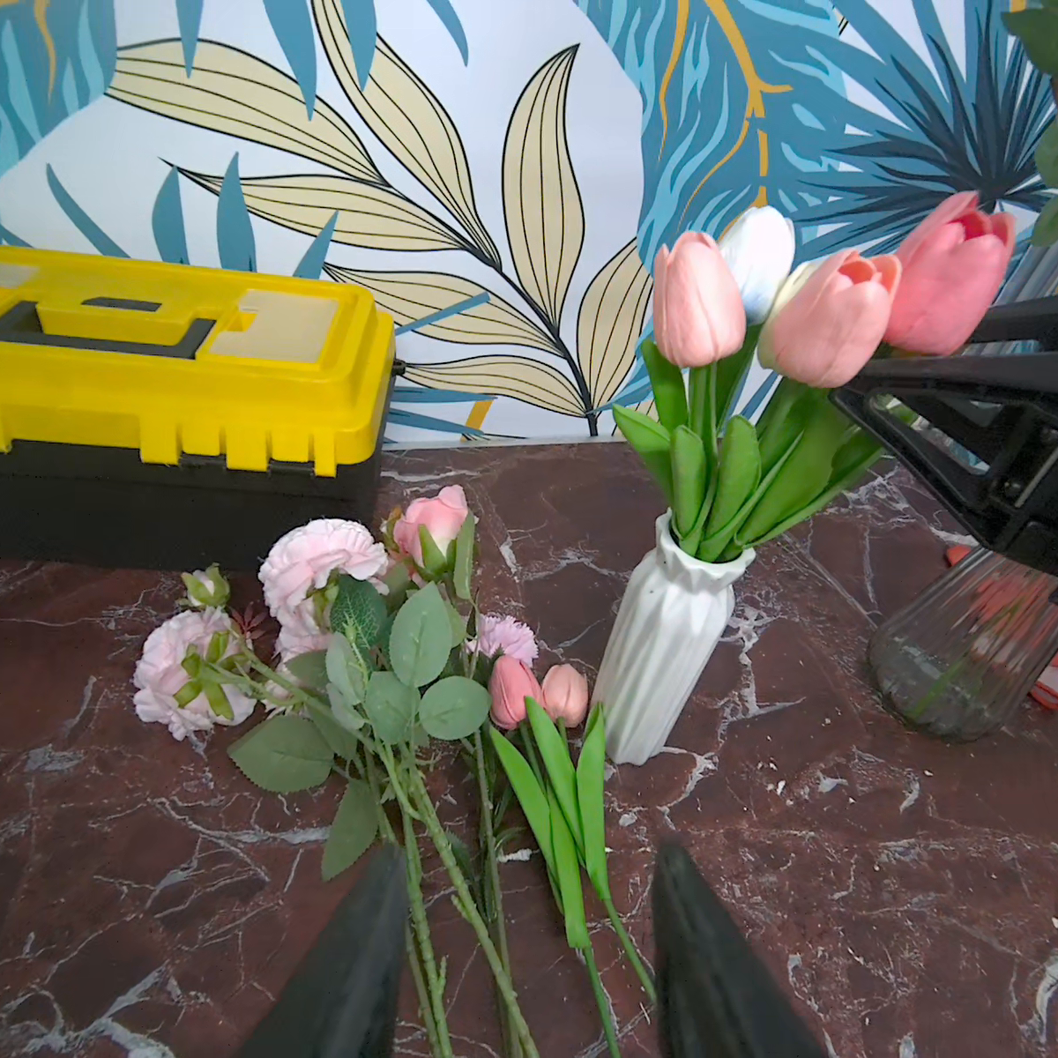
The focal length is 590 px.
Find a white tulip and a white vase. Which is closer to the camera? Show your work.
White tulip: pixel (758, 244), depth ≈ 22.7 cm
White vase: pixel (676, 607), depth ≈ 32.2 cm
Compare the depths: 22.7 < 32.2
Closer to the camera: white tulip
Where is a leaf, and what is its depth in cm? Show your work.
Location: (540, 189)
Edges: (503, 187), (577, 184)
Span in the image = sqrt((577 - 503)^2 + (187 - 184)^2) = 74 px
Actual span ≈ 7.0 cm
Depth = focal length * actual span / span in the image = 590 * 7.0 / 74 = 55.8 cm
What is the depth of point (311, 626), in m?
0.38
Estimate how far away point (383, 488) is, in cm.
58.7
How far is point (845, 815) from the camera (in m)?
0.42
